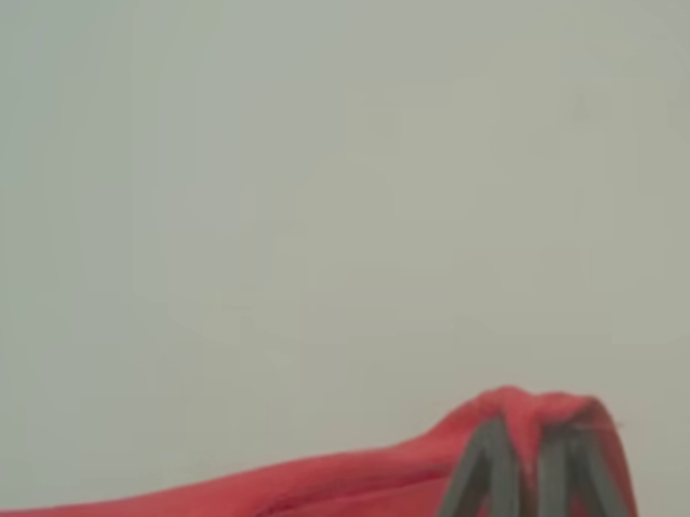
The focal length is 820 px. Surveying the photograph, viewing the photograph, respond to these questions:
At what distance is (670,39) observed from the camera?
13.81 inches

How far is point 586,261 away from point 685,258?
5.2 centimetres

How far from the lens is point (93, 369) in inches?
21.18

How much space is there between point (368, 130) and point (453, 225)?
0.202ft

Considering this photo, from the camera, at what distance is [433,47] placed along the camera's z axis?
410 millimetres

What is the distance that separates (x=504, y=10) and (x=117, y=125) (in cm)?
22.9

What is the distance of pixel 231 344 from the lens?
0.516m

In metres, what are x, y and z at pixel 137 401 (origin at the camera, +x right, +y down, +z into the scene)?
(-0.124, 0.089, 0.536)

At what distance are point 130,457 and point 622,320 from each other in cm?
31.0

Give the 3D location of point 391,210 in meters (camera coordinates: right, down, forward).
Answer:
(0.025, -0.025, 0.447)

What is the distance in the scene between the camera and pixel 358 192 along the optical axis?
17.81 inches

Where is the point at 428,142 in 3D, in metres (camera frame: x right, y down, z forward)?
(0.042, -0.057, 0.423)

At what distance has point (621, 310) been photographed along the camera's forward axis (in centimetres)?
41.8

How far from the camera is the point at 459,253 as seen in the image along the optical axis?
1.451 ft

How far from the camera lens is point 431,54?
411mm

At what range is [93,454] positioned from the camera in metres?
0.537
